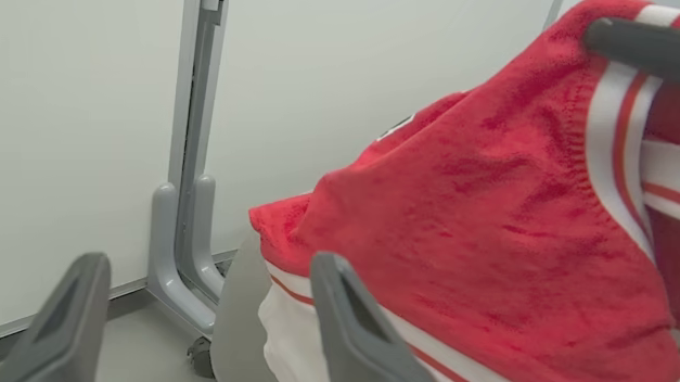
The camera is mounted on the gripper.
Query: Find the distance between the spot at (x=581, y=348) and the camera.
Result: 18.3 centimetres or so.
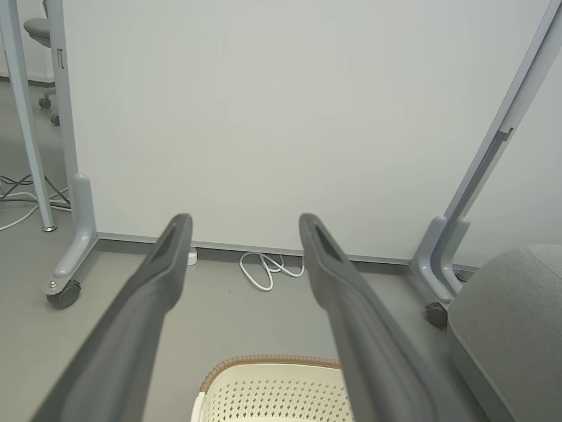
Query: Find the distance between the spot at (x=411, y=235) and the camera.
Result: 87.2 centimetres or so.
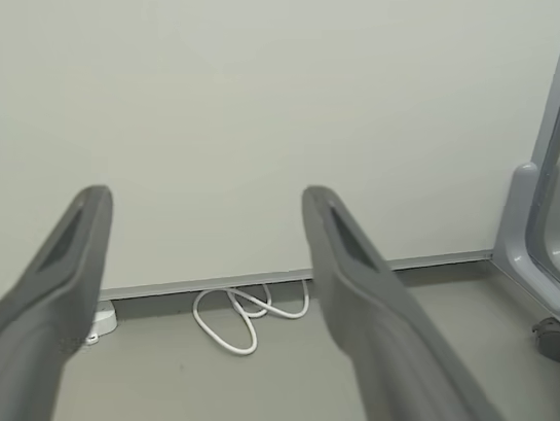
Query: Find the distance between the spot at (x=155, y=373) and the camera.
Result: 74.6 centimetres or so.
